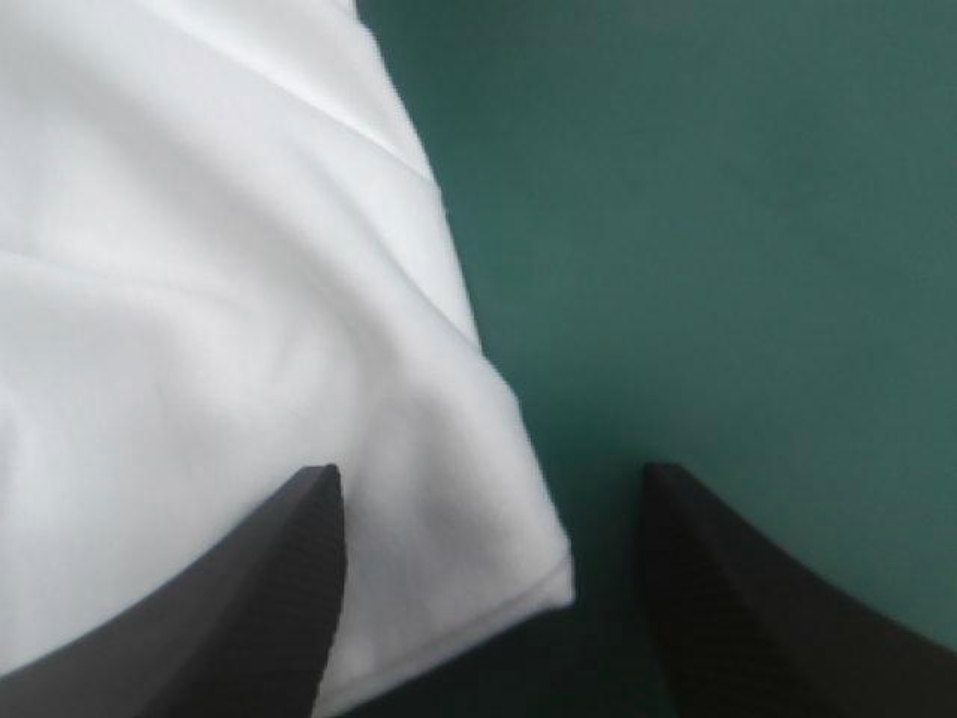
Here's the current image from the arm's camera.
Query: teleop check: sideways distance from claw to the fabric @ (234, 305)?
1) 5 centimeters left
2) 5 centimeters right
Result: 1
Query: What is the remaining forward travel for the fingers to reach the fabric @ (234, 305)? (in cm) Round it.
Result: 3 centimeters
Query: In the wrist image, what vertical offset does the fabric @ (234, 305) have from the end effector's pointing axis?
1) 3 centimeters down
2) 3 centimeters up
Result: 2
